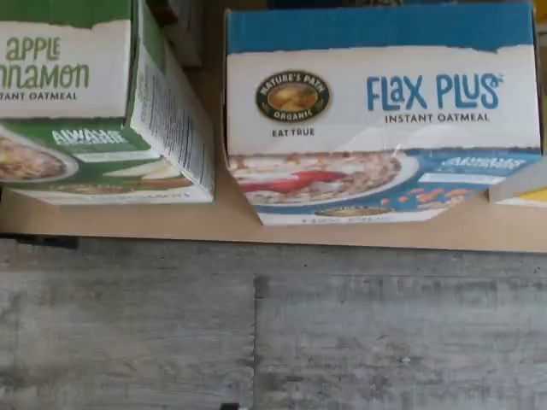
farther from viewpoint the green-and-white apple cinnamon box located at (77,102) vs the bottom shelf located at (231,226) = bottom shelf
the spot at pixel (438,342) camera depth (cm) = 46.4
the spot at pixel (467,248) depth estimate (cm) = 39.9
the spot at pixel (474,41) → the green-and-white apple cinnamon box located at (77,102) length (cm) = 16.0
the spot at pixel (386,211) observed depth (cm) = 32.2
Euclidean the bottom shelf located at (231,226)–the spot at pixel (395,133) (cm) = 22.7
camera range to the spot at pixel (474,41) (cm) = 20.3
